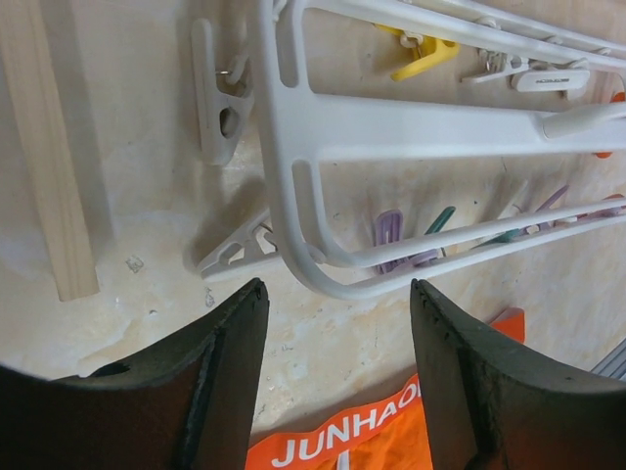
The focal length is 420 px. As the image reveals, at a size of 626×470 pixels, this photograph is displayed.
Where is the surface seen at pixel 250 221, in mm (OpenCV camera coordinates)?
(-29, -6, 204)

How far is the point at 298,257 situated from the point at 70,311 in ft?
0.313

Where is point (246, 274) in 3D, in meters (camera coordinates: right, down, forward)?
(-0.031, 0.019, 0.206)

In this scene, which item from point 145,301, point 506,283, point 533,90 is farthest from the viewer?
point 506,283

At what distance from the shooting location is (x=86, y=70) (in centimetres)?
15.3

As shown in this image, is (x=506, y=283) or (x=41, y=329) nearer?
(x=41, y=329)

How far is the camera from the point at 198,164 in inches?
7.21

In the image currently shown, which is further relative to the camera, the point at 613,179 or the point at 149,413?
the point at 613,179

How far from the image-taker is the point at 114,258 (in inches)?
6.91

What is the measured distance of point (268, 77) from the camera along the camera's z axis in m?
0.145

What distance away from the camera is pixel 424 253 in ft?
0.618

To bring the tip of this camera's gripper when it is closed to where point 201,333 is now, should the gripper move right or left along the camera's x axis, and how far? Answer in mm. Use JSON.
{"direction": "left", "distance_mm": 34}

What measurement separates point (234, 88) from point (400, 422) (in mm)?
256

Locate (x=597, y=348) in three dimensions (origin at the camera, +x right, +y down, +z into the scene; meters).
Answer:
(0.370, 0.147, 0.523)

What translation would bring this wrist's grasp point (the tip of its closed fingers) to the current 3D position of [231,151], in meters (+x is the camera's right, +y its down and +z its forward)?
(-0.044, -0.055, 0.036)

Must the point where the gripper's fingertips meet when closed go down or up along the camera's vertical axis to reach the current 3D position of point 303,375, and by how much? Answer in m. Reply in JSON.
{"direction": "down", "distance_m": 0.064}

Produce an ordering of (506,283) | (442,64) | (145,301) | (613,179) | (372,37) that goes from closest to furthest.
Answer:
1. (145,301)
2. (372,37)
3. (442,64)
4. (506,283)
5. (613,179)

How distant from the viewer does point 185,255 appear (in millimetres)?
191

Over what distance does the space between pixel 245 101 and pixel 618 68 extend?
30.4 cm

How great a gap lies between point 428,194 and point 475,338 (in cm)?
18.7

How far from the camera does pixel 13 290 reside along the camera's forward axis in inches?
6.27

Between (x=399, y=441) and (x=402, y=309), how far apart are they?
10.4 centimetres

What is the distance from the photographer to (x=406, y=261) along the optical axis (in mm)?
188

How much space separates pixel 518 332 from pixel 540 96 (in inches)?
7.70

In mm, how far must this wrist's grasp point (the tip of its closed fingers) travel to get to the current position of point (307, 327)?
99

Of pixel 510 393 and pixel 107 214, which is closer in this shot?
pixel 510 393

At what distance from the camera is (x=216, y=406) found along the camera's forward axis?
0.088 meters
